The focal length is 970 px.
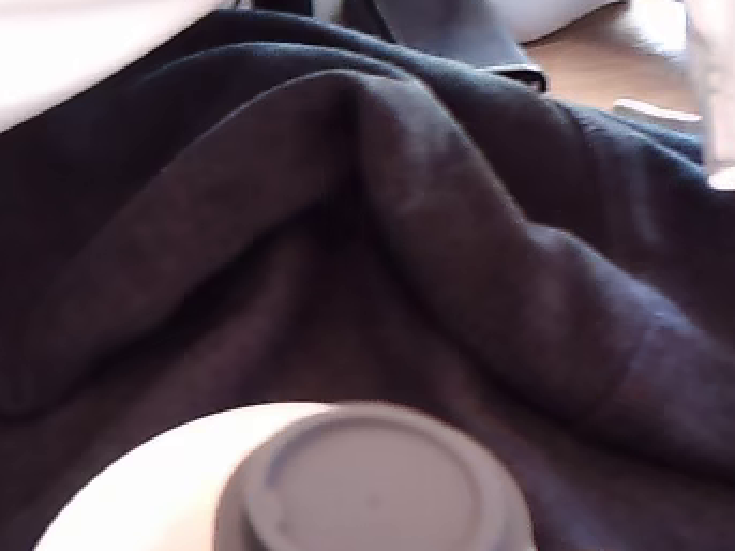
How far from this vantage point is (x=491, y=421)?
0.981 feet

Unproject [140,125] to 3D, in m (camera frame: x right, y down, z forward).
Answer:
(-0.082, -0.054, 0.354)

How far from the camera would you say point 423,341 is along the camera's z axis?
0.32m

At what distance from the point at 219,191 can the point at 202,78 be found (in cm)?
6.9

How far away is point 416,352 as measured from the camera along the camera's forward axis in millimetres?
315

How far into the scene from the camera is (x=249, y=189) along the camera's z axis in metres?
0.31

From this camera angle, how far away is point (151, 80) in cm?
35.7

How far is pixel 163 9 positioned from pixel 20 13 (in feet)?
0.13

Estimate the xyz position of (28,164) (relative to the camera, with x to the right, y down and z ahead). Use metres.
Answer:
(-0.120, -0.039, 0.345)

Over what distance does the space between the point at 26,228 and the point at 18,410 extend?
0.07 metres

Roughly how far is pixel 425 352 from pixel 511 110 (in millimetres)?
114

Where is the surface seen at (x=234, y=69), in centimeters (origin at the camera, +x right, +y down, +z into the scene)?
(-4.8, -7.4, 35.7)

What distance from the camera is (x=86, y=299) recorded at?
299 mm

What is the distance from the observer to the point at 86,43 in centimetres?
29.1

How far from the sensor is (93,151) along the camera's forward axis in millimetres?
350

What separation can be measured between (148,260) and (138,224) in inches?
0.46

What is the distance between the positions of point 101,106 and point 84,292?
8.4 cm

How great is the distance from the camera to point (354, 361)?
0.32 metres
